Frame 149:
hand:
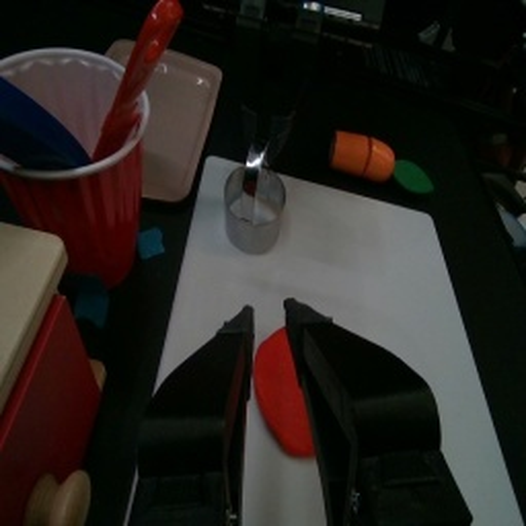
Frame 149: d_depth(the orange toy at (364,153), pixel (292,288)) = 7.5 centimetres
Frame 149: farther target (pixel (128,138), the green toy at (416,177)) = the green toy at (416,177)
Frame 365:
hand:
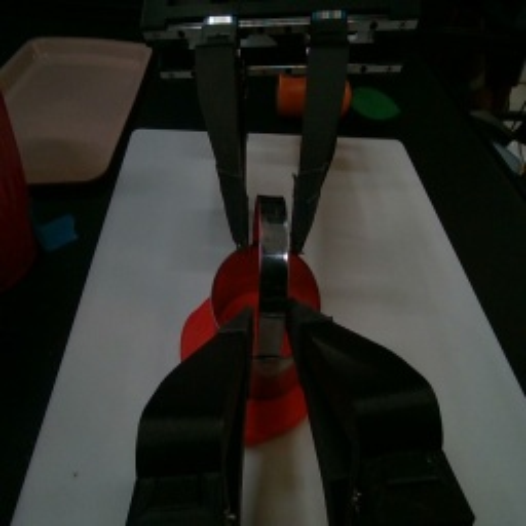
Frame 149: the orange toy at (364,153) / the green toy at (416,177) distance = 7.9 centimetres
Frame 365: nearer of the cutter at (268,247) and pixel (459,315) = the cutter at (268,247)
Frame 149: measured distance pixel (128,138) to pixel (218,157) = 16.5 centimetres
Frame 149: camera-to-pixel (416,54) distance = 59.8 centimetres
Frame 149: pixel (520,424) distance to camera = 26.3 centimetres
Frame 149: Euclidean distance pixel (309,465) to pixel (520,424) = 18.8 centimetres
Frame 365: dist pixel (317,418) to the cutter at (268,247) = 4.9 centimetres
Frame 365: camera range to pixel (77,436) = 16.0 centimetres
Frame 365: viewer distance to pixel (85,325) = 19.3 centimetres
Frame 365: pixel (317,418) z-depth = 11.2 centimetres
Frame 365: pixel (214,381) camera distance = 8.4 centimetres
